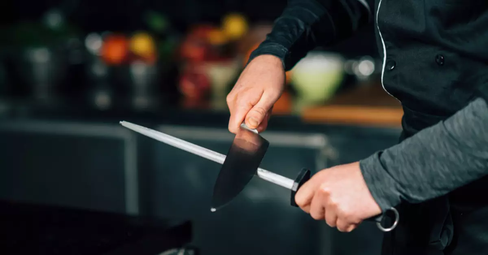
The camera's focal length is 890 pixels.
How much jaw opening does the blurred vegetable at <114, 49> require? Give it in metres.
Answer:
0.07
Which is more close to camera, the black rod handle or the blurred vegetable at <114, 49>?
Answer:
black rod handle
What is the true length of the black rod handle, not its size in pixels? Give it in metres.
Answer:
0.14
